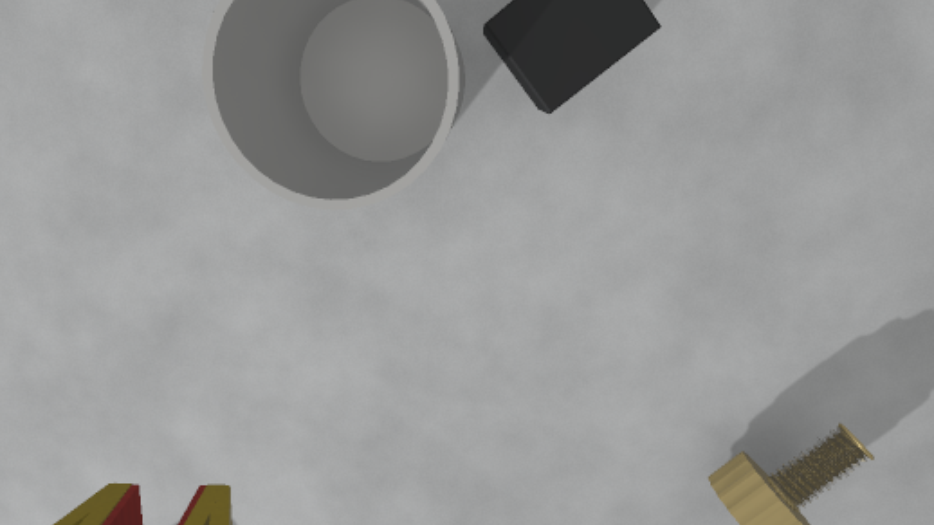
Operator: Tell me the sideways offset of the block at (570, 24) relative to the end effector. Reply in plain English.
Robot: It comes to 0.092 m to the right.
Operator: Tell me the sideways offset of the bolt at (783, 493) relative to the end effector. Reply in plain English.
Robot: It comes to 0.200 m to the right.
Operator: Tell me the sideways offset of pixel (114, 267) relative to the end effector. Reply in plain English.
Robot: It comes to 0.103 m to the left.
Operator: Where does the block at (570, 24) lie vertically with respect to the gripper's line of approach, according to the wrist camera? Reply in plain English.
Robot: Target offset 0.090 m up.
Operator: How far does the hand need to go straight ahead to be even with the block at (570, 24)? Reply in plain English.
Robot: 0.155 m or so.
Operator: Quick check: fingertips to the bolt at (783, 493), along the approach axis, how far? Reply in plain English.
Robot: 0.173 m from the fingertips.
